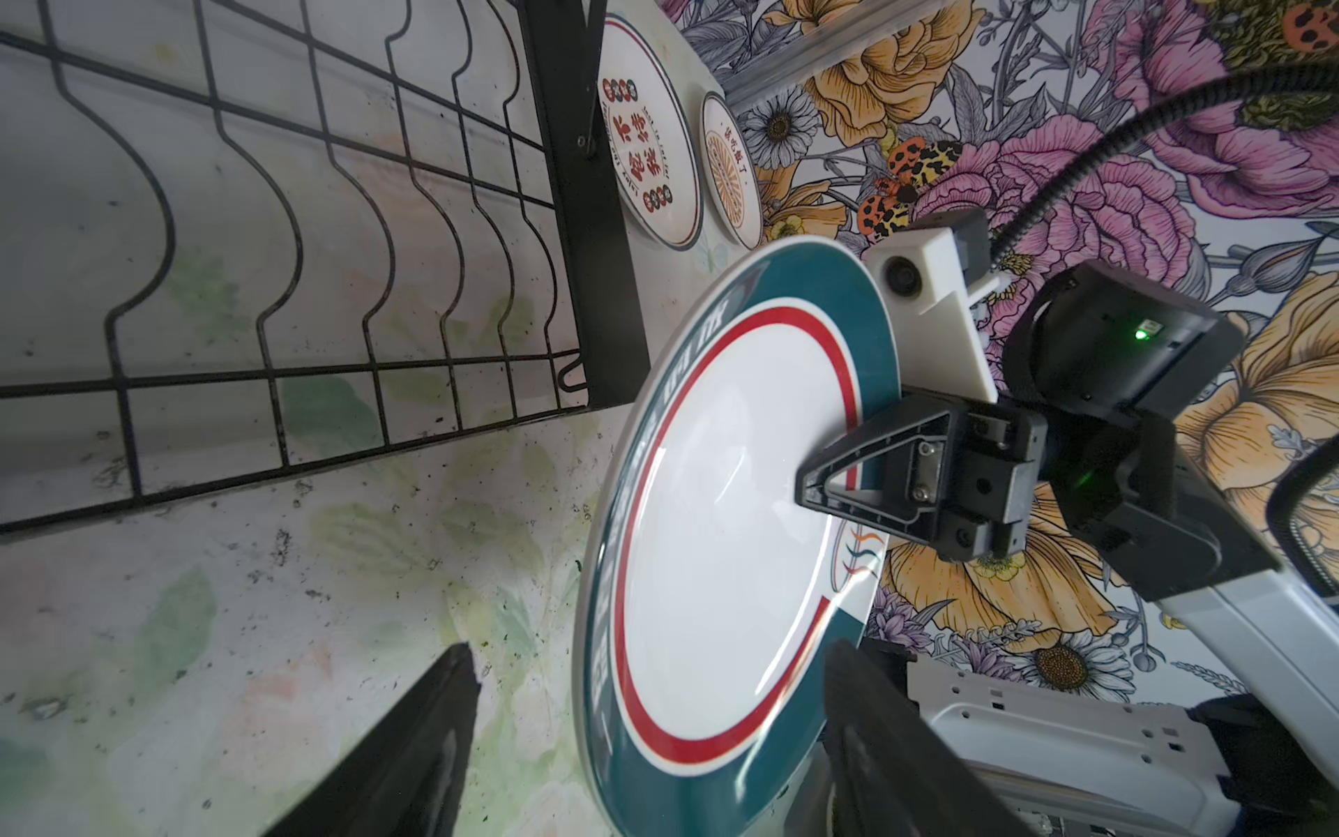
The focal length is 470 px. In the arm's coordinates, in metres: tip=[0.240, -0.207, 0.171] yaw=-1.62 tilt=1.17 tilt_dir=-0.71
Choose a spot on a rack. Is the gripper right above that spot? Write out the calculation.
Rack: pixel (137, 423)
Where the gripper would land: (584, 667)
Offset right in the image ≈ -0.061 m
Offset up in the image ≈ 0.061 m
Image right, in the arm's axes = (cos(yaw), sin(yaw)) = (cos(-1.62), sin(-1.62)) = (-0.049, -0.999)
Image up, in the arm's axes = (-sin(yaw), cos(yaw)) = (0.999, -0.049)
Move = offset right × image right + offset up × image up = -0.061 × (-0.049, -0.999) + 0.061 × (0.999, -0.049) = (0.064, 0.058) m
Goal = tip + move = (0.240, -0.207) + (0.064, 0.058) = (0.304, -0.149) m
Distance to move = √(0.064² + 0.058²) = 0.086 m
Lined up (within 0.02 m)? 0.086 ≥ 0.02, so no
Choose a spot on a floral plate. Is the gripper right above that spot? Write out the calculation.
Floral plate: pixel (727, 579)
Where the gripper would land: (584, 667)
Offset right in the image ≈ 0.086 m
Offset up in the image ≈ 0.017 m
Image right, in the arm's axes = (cos(yaw), sin(yaw)) = (cos(-1.62), sin(-1.62)) = (-0.049, -0.999)
Image up, in the arm's axes = (-sin(yaw), cos(yaw)) = (0.999, -0.049)
Move = offset right × image right + offset up × image up = 0.086 × (-0.049, -0.999) + 0.017 × (0.999, -0.049) = (0.013, -0.087) m
Goal = tip + move = (0.240, -0.207) + (0.013, -0.087) = (0.253, -0.294) m
Distance to move = √(0.013² + (-0.087)²) = 0.088 m
Lined up (within 0.02 m)? 0.088 ≥ 0.02, so no
